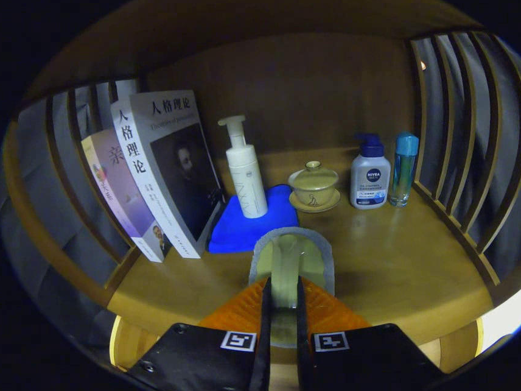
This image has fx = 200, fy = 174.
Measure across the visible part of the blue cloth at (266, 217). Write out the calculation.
Actual span ≈ 13.3 cm
Edges: (213, 230), (295, 210)
Span in pixels = √((295 − 213)² + (230 − 210)²) = 84 px
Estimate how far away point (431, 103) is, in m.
0.236
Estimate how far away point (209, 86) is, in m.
0.291
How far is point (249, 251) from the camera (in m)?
0.271
